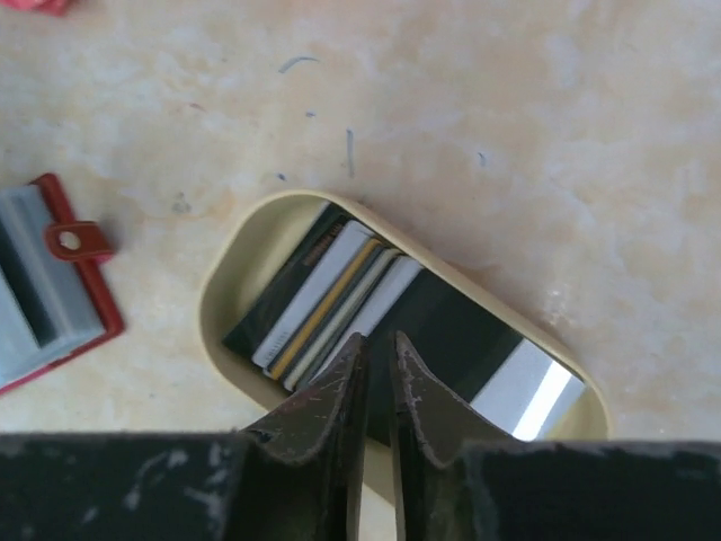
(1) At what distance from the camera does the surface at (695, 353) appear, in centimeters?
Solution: Approx. 21.8 centimeters
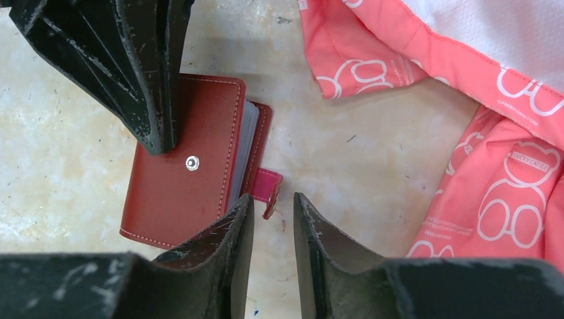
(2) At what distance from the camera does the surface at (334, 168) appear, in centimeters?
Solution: Approx. 19.4 centimeters
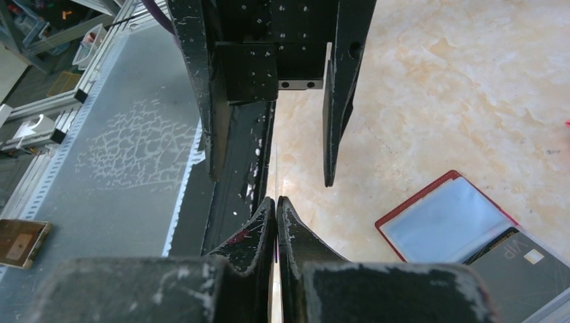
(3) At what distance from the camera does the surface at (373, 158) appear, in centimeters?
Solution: Approx. 35.3 centimeters
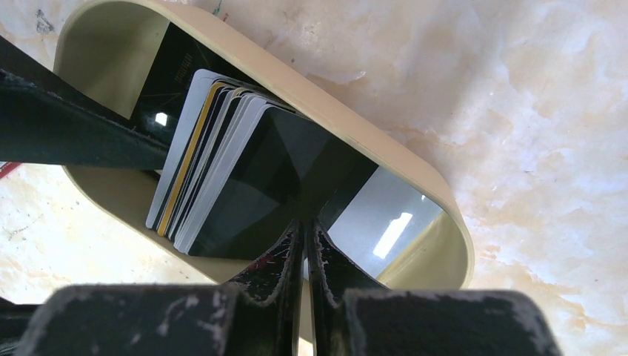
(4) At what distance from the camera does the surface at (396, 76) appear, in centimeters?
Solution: Approx. 14.1 centimeters
